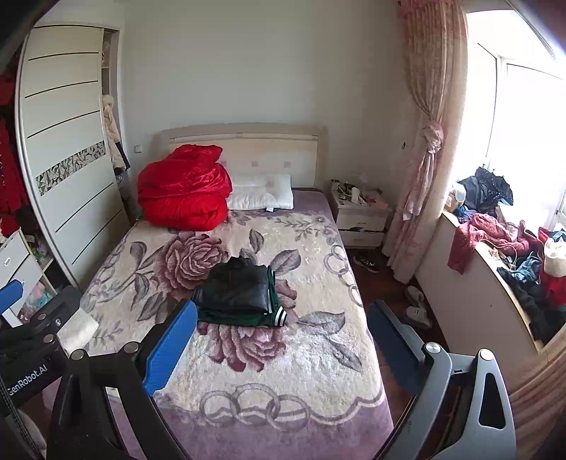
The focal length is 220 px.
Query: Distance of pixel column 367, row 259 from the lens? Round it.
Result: about 218 cm
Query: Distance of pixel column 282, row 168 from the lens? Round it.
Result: about 206 cm
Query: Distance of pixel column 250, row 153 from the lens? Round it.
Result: about 197 cm
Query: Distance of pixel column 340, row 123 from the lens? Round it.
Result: about 189 cm
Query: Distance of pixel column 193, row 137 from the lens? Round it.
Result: about 189 cm
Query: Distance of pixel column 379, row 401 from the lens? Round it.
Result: about 69 cm
